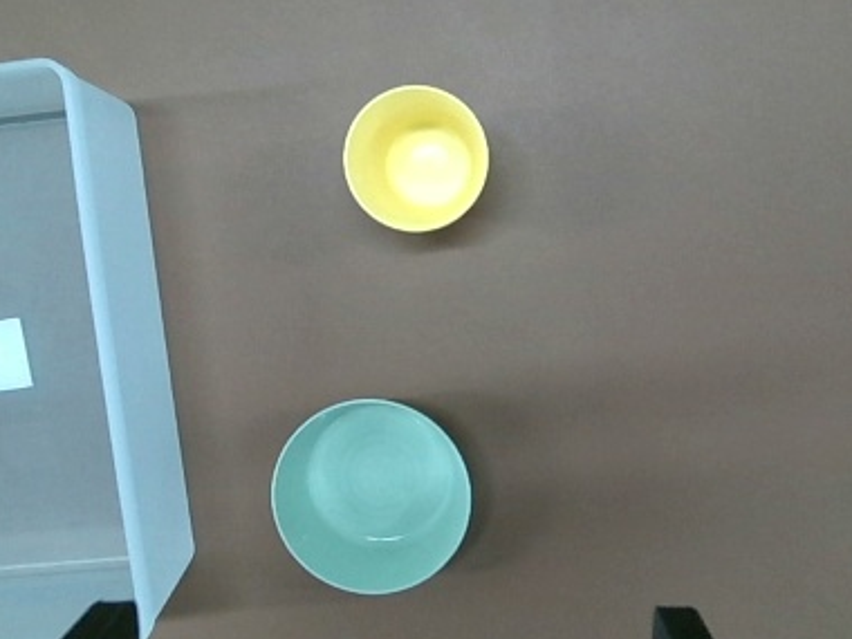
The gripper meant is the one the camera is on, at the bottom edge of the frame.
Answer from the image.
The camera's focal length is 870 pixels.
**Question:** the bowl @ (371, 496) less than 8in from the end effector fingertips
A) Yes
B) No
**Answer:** B

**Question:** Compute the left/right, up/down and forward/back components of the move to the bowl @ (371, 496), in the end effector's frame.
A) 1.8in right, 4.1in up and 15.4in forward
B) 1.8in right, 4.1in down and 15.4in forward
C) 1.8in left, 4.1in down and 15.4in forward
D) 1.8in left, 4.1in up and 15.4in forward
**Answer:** C

